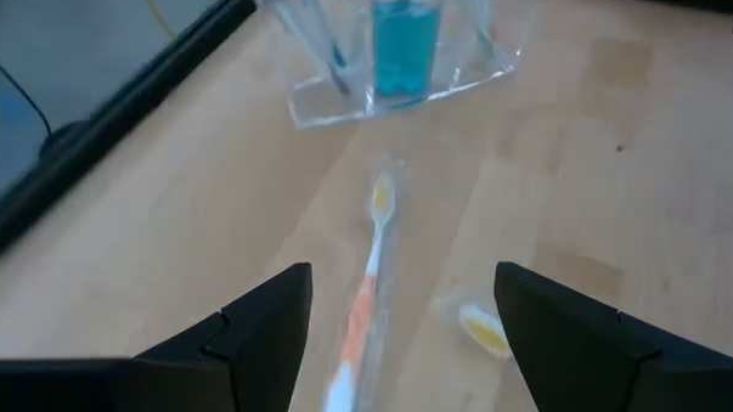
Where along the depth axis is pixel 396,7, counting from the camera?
24.5 centimetres
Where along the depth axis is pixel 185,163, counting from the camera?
28.2 centimetres
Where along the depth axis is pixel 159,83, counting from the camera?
31.3 centimetres
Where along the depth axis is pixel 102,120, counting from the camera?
28.7 centimetres
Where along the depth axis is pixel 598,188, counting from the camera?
25.0 centimetres
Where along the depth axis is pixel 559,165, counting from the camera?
26.2 centimetres
